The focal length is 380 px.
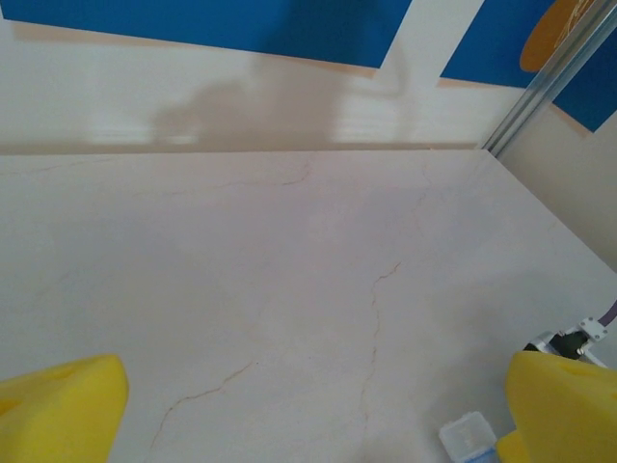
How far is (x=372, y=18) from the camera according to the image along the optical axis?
0.47 meters

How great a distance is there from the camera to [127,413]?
0.26 m

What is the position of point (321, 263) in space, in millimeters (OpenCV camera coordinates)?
(14, 36, 420)

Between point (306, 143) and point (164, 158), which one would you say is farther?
point (306, 143)

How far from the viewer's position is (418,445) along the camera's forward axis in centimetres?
31.6

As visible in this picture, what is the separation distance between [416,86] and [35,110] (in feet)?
1.67

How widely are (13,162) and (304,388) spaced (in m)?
0.36

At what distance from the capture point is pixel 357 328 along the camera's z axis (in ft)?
1.24

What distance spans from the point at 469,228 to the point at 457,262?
0.09m

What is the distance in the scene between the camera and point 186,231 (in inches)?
15.29

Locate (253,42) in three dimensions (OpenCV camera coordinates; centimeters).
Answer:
(-6.4, -21.4, 43.0)

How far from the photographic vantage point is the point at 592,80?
2.189 feet

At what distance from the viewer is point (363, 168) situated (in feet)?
1.91

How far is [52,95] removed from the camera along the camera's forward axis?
37.7cm

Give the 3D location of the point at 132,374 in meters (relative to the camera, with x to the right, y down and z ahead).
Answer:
(-0.132, 0.107, 0.281)

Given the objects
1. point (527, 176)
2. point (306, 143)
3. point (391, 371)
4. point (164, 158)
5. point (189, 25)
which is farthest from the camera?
point (527, 176)

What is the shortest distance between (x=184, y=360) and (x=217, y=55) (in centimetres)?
32.4

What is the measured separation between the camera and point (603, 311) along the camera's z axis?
0.53m

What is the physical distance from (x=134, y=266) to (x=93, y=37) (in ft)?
0.73

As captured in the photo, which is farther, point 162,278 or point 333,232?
point 333,232

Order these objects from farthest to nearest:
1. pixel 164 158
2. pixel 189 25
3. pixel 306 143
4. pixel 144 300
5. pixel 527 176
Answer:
pixel 527 176, pixel 306 143, pixel 164 158, pixel 189 25, pixel 144 300

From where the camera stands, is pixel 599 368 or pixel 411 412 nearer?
pixel 599 368

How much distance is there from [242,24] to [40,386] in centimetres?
42.1
